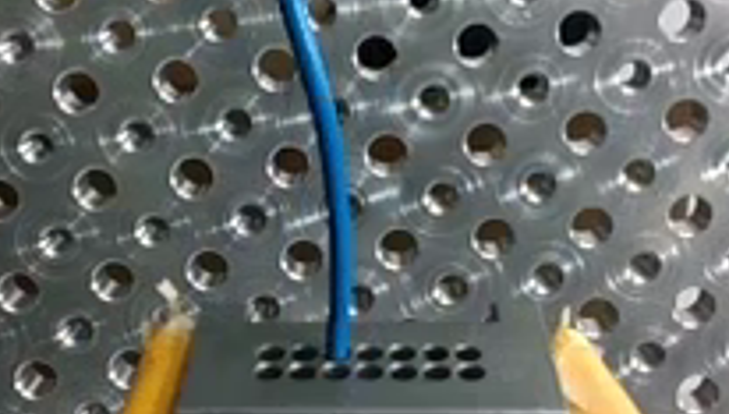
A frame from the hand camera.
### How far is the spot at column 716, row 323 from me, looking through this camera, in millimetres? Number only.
226

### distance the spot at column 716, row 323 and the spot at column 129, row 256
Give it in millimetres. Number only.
124

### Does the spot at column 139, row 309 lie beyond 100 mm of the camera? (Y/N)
Y

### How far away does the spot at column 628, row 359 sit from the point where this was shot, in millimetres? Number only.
228

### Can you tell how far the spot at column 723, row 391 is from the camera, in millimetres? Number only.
230

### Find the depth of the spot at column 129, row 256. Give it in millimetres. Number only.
221

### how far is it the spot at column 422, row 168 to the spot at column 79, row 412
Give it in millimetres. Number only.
91

